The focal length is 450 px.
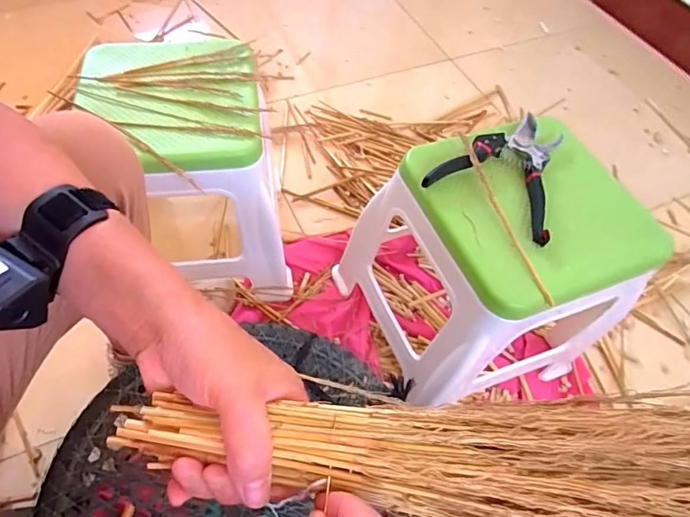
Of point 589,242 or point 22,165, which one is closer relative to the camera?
point 22,165

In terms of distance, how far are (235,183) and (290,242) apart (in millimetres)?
289

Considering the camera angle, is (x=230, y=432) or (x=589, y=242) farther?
(x=589, y=242)

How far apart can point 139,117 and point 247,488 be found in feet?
1.65

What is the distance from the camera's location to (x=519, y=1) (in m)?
1.39

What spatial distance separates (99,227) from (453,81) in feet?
3.62

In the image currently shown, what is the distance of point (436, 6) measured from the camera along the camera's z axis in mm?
1399

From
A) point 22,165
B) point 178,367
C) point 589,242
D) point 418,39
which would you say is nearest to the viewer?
point 178,367

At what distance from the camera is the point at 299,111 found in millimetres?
1075

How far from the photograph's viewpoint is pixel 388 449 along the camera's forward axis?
209 mm

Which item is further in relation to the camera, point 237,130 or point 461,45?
point 461,45

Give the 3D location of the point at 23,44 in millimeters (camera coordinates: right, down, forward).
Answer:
(-947, -632, 1236)

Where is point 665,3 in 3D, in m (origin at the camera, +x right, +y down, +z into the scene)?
(0.837, -0.673, 1.267)

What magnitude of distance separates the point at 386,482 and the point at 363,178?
0.80 meters

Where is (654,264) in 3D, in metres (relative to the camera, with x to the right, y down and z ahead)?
(0.327, 0.006, 0.511)

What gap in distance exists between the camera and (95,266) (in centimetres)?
24.9

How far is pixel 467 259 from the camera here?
488 mm

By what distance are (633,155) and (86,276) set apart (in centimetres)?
121.3

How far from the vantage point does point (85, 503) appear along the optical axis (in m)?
0.39

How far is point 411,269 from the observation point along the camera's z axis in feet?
2.79

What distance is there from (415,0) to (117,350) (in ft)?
4.40

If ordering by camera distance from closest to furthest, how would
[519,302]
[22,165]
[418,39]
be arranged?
[22,165]
[519,302]
[418,39]

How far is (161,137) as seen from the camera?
0.54 m
